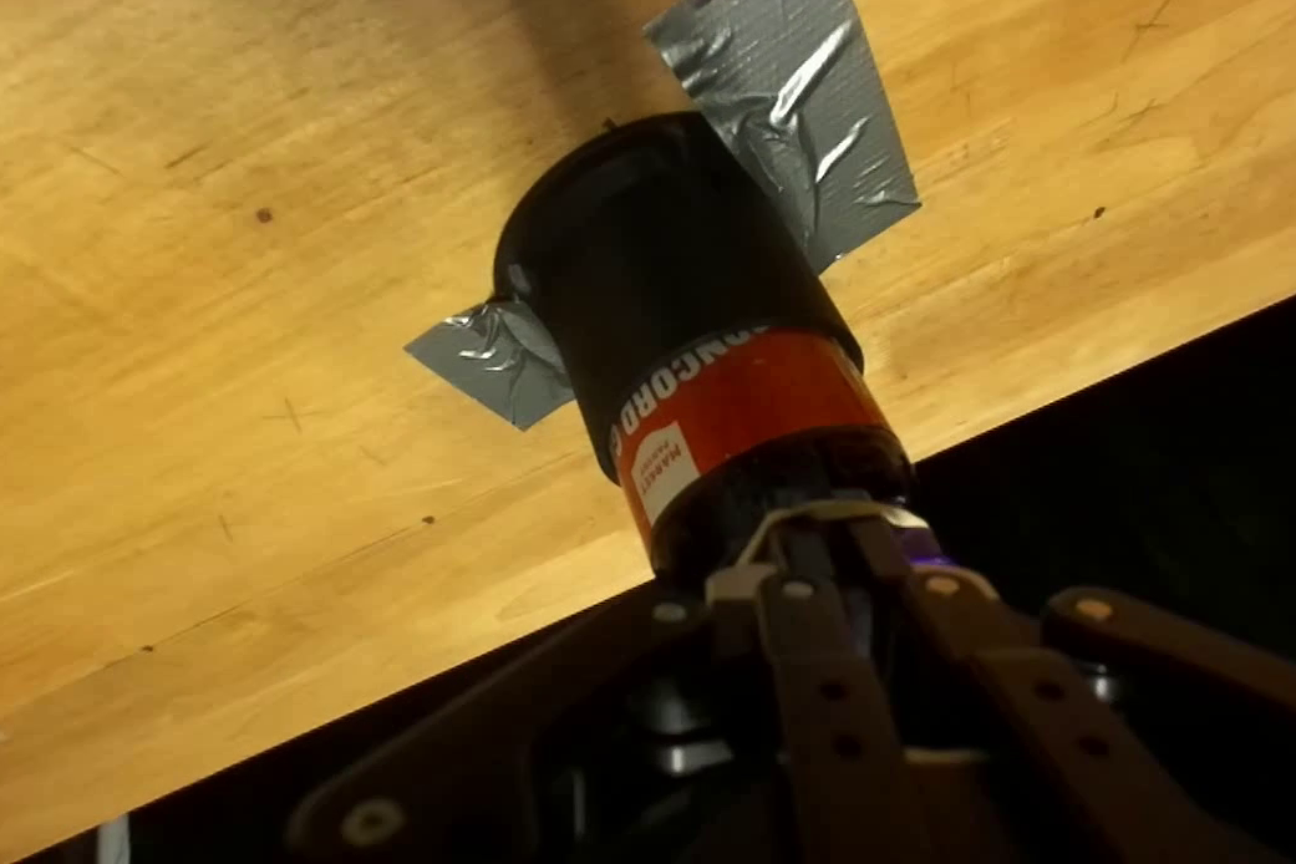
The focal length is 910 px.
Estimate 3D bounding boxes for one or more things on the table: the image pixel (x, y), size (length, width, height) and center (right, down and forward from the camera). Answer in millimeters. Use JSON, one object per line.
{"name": "black cylindrical holder", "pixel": [649, 242], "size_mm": [83, 39, 63], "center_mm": [-1, -47, 251]}

